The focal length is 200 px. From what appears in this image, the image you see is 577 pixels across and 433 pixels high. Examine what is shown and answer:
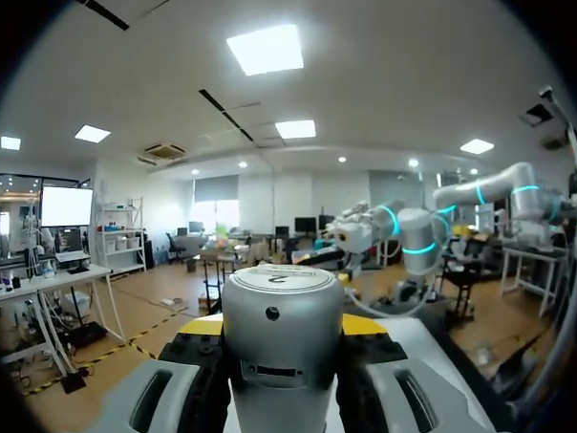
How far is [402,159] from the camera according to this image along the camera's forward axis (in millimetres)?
3914

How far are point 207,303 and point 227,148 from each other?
304.7 centimetres

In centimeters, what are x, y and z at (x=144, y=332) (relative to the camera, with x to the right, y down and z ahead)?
(-151.6, 118.6, 146.1)

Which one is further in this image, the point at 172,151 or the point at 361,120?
the point at 172,151

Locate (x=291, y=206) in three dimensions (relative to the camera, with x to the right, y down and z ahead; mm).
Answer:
(84, -240, 5096)

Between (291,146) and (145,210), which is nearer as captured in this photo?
(291,146)

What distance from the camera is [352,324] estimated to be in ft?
0.284

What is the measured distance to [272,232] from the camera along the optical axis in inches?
201.38

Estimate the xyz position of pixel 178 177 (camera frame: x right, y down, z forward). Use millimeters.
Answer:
(-3094, -1144, 5036)

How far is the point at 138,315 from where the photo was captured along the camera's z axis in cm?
175.1

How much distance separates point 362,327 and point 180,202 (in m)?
6.362

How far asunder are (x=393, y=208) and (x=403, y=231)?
8.4 cm

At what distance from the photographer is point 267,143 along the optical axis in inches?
149.14

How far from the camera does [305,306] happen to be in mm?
67

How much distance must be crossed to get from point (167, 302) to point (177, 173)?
3.629m

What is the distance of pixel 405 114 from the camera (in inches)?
89.97

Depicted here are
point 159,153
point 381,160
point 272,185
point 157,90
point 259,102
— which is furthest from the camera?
point 272,185

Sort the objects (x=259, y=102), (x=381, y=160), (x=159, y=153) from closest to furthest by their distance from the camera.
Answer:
1. (x=259, y=102)
2. (x=159, y=153)
3. (x=381, y=160)

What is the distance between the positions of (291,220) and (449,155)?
13.741 feet

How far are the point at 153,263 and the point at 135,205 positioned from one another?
1.514 metres

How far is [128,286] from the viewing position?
8.669ft

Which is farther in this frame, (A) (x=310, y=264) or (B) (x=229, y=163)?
(B) (x=229, y=163)

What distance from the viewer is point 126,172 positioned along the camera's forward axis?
3.636 metres
